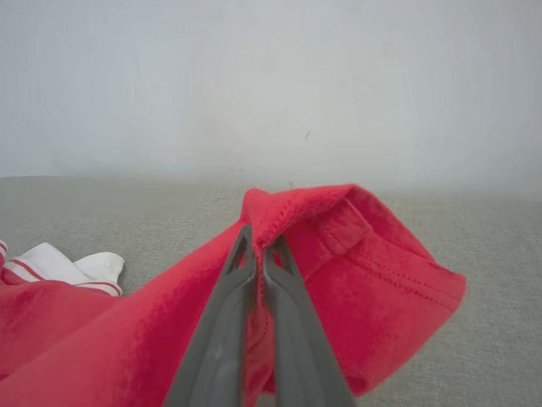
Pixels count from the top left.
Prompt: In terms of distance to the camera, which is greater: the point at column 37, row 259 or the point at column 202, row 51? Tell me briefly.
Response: The point at column 202, row 51 is deeper.

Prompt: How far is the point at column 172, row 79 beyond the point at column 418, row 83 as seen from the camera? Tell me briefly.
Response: Looks like 69 millimeters.

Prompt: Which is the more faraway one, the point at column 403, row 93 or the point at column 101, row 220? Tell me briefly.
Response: Farther: the point at column 403, row 93

